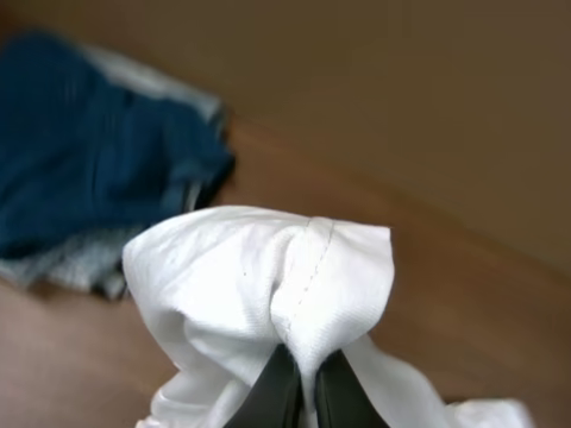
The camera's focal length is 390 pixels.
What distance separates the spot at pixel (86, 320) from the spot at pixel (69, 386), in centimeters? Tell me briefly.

Close to 6.3 cm.

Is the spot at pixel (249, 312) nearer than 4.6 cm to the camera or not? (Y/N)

N.

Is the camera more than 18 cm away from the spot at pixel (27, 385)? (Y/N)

Y.

